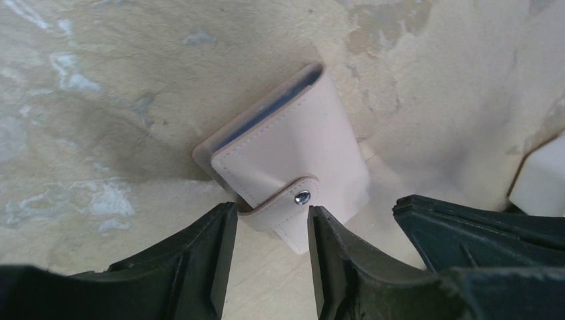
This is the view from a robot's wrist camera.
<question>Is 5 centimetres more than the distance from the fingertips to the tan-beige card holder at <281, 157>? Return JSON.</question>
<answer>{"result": true}</answer>
